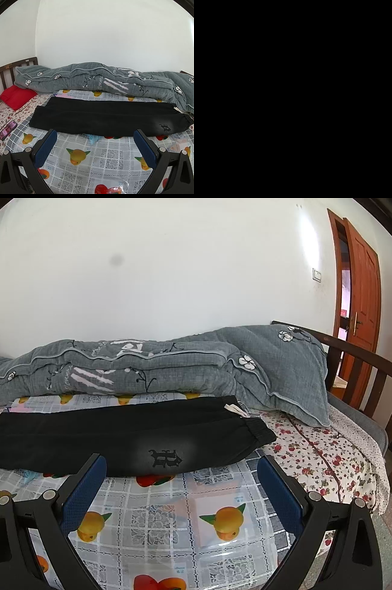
From this vantage point, how far off is the surface at column 205, row 319?
92.0 cm
Can you tell how far the surface at column 242, row 470 is from the camera?
37.8 cm
Does the surface at column 81, row 384 or the surface at column 102, row 284 sit farther from the camera?
the surface at column 102, row 284
depth from camera for the surface at column 88, row 425
48.7 cm
Which is farther from the spot the photo was taken from, the surface at column 315, row 282 or the surface at column 123, row 398?
the surface at column 315, row 282
